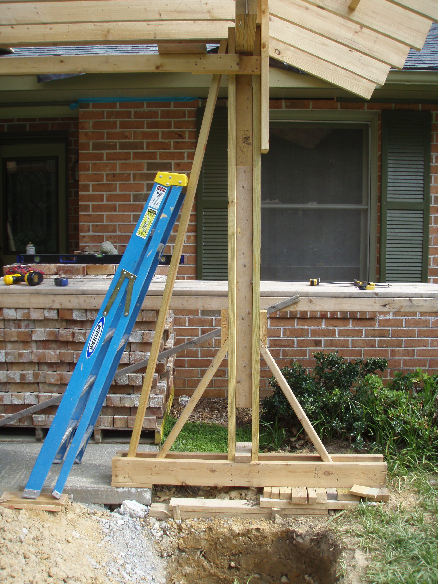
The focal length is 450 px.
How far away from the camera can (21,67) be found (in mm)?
2814

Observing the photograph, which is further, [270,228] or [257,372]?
[270,228]

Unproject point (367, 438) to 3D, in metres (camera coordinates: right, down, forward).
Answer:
(1.29, 1.28, 3.93)

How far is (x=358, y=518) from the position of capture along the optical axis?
9.46 ft

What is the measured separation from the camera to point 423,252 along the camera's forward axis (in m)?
5.09

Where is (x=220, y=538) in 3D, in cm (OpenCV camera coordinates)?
(1, 155, 285)

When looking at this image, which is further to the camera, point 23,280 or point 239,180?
point 23,280

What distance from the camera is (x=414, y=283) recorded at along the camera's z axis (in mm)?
4301

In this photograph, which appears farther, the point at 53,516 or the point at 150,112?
the point at 150,112

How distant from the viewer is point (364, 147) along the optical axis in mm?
5164

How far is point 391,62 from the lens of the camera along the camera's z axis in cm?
341

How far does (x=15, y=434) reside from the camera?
3805 mm

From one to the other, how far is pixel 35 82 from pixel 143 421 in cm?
350

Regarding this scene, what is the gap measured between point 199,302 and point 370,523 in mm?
1846

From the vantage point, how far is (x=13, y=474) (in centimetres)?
319

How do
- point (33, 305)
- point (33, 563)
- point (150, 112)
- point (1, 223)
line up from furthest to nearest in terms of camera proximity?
point (1, 223)
point (150, 112)
point (33, 305)
point (33, 563)

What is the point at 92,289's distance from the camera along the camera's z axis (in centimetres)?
345

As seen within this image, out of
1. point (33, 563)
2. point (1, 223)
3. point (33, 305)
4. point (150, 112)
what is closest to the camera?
point (33, 563)

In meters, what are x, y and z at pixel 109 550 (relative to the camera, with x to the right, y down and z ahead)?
(-0.65, 1.53, 2.67)

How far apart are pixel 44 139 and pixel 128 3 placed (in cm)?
358

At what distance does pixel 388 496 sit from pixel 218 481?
1.12 metres

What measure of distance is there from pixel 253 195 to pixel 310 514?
2119 mm

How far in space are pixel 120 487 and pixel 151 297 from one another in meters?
1.36
